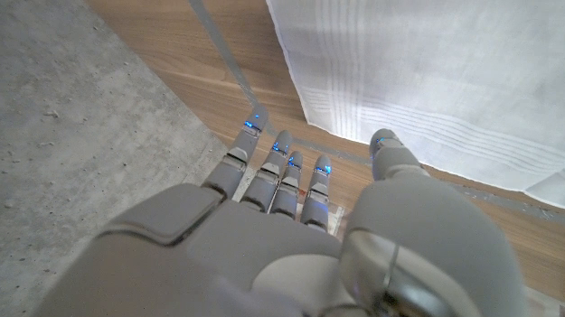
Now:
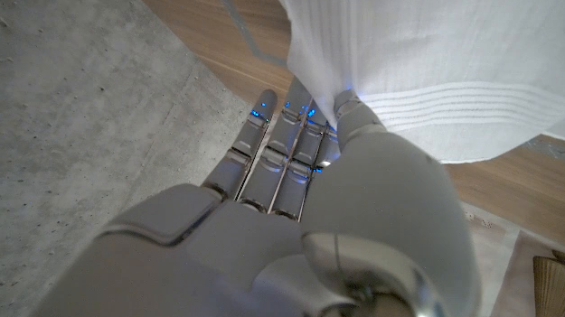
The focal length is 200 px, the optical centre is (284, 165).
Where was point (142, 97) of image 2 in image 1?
[159, 169]
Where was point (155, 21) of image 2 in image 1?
[181, 107]
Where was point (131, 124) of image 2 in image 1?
[145, 195]
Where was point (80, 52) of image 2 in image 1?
[113, 134]
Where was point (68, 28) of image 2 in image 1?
[108, 116]
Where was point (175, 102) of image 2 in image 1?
[189, 173]
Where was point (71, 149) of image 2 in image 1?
[82, 223]
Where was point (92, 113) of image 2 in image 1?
[111, 187]
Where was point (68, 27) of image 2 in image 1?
[108, 115]
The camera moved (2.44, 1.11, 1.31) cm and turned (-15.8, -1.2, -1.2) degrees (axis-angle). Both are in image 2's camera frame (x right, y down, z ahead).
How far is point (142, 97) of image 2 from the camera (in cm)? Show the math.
Same point in image 1: (159, 169)
Lens distortion: small
Without the rotation = (159, 169) rotated by (15.8, 1.2, 1.2) degrees = (161, 110)
Parallax in x = 161 - 142 = 19 px
Pixels from centre = 161 - 284 = -123 px
Depth = (focal length * move right - pixels from centre * move ahead) / parallax = (200 * 2.44 - (-123) * 1.31) / 19 = (488 - (-161.13)) / 19 = 649.13 / 19 = 34.2 cm
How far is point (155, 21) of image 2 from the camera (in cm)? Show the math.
Same point in image 1: (181, 107)
Lens distortion: small, but non-square pixels can throw off triangulation
Depth by eye ≈ 31.5 cm
